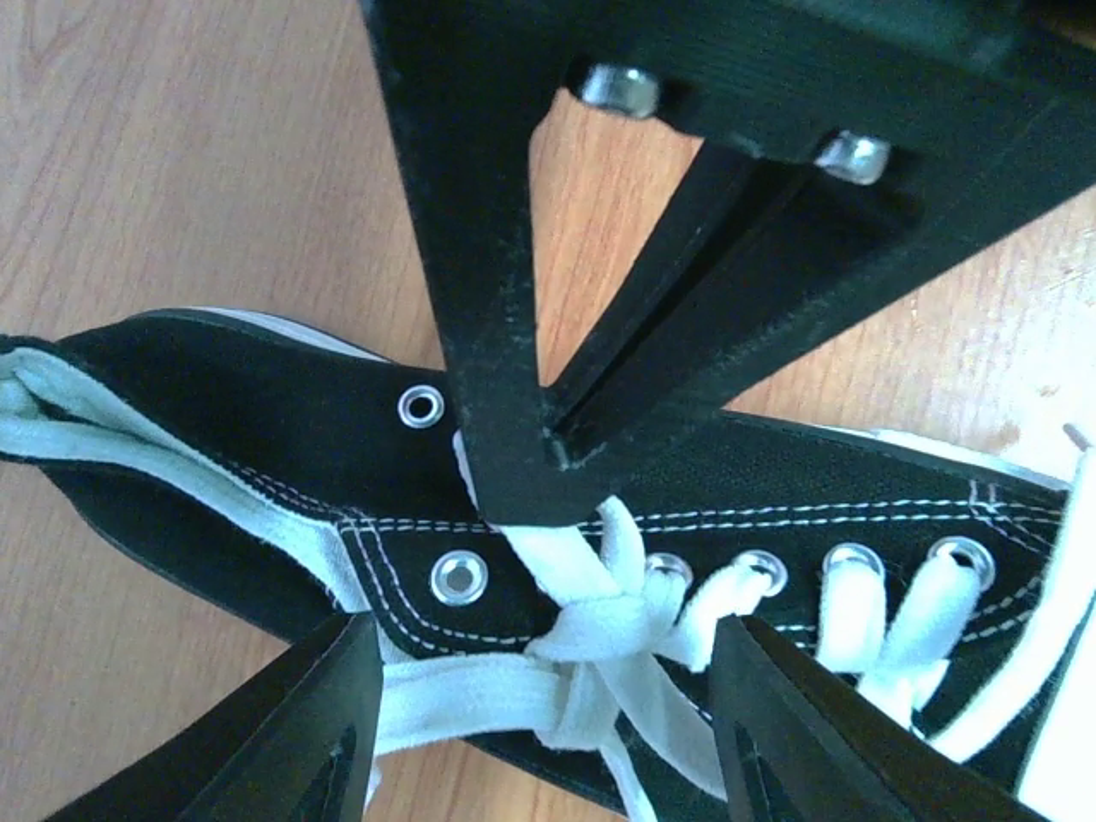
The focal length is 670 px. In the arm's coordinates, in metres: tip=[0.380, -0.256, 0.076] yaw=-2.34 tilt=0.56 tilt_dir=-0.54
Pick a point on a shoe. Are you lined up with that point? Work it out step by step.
Shoe: pixel (268, 463)
Spot straight below the gripper: (550, 650)
Offset right in the picture ≈ -0.058 m
Offset up in the picture ≈ 0.029 m
Picture right, in the arm's axes = (cos(yaw), sin(yaw)) = (cos(-2.34), sin(-2.34)) = (-0.696, -0.718)
Picture up, in the arm's axes = (-sin(yaw), cos(yaw)) = (0.718, -0.696)
Move = offset right × picture right + offset up × picture up = -0.058 × (-0.696, -0.718) + 0.029 × (0.718, -0.696) = (0.061, 0.021) m
Goal = tip + move = (0.380, -0.256) + (0.061, 0.021) = (0.441, -0.235) m
Length of the move = √(0.061² + 0.021²) = 0.065 m
Lined up (within 0.02 m)? 0.065 ≥ 0.02, so no
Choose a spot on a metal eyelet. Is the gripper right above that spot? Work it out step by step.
Metal eyelet: pixel (458, 577)
Spot straight below the gripper: (550, 650)
Offset right in the picture ≈ -0.017 m
Offset up in the picture ≈ 0.009 m
Picture right, in the arm's axes = (cos(yaw), sin(yaw)) = (cos(-2.34), sin(-2.34)) = (-0.696, -0.718)
Picture up, in the arm's axes = (-sin(yaw), cos(yaw)) = (0.718, -0.696)
Move = offset right × picture right + offset up × picture up = -0.017 × (-0.696, -0.718) + 0.009 × (0.718, -0.696) = (0.018, 0.006) m
Goal = tip + move = (0.380, -0.256) + (0.018, 0.006) = (0.398, -0.250) m
Length of the move = √(0.018² + 0.006²) = 0.019 m
Lined up (within 0.02 m)? 0.019 < 0.02, so yes
